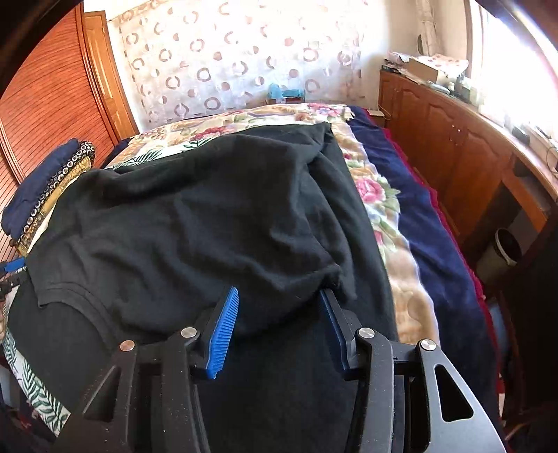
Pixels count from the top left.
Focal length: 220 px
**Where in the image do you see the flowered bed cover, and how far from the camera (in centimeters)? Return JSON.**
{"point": [380, 195], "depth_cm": 58}

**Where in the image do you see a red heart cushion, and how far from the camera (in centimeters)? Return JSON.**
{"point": null, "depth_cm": null}

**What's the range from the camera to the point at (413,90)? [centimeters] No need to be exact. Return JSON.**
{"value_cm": 96}

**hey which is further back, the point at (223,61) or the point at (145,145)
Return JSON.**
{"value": "point at (223,61)"}

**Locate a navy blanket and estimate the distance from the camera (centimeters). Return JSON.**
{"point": [429, 226], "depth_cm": 48}

